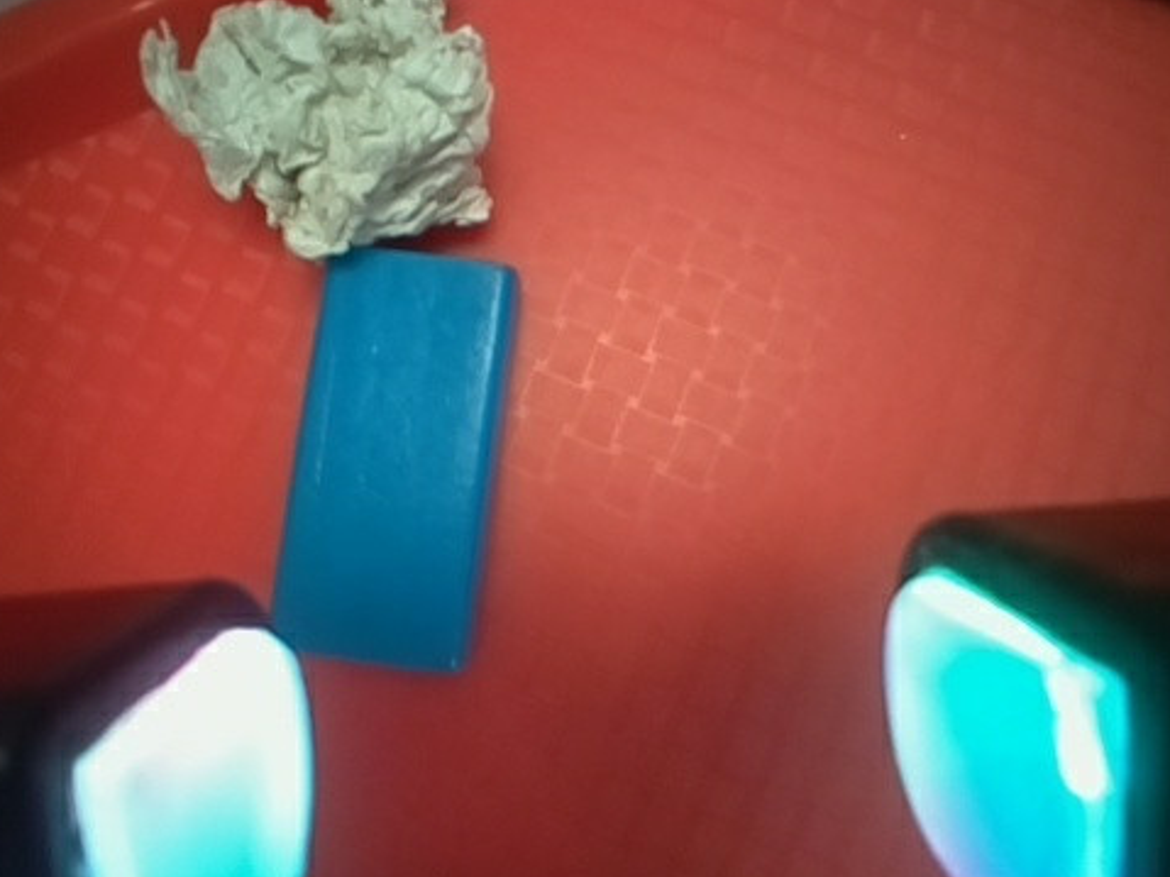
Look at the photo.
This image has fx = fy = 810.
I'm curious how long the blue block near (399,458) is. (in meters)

About 0.061 m.

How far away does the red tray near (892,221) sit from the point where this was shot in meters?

About 0.140 m.

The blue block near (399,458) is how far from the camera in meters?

About 0.119 m.

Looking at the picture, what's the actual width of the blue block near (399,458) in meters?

About 0.029 m.

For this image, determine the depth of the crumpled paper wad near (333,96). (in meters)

About 0.115 m.

